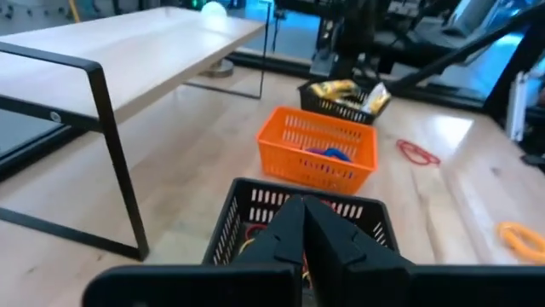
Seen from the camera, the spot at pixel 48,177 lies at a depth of 34 centimetres.
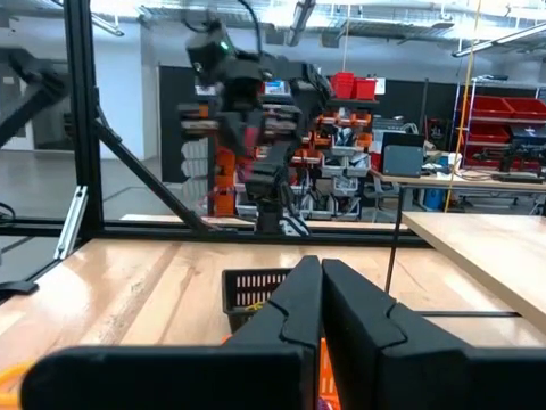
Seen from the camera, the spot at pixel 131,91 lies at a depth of 396 centimetres.
